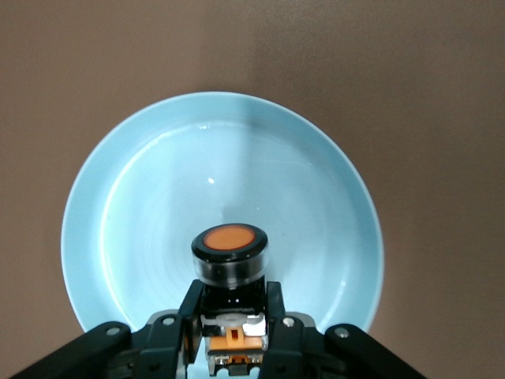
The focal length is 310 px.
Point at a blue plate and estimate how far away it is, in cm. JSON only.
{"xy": [200, 161], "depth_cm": 18.3}
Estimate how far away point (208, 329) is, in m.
0.134
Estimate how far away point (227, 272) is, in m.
0.127
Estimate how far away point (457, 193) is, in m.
0.176
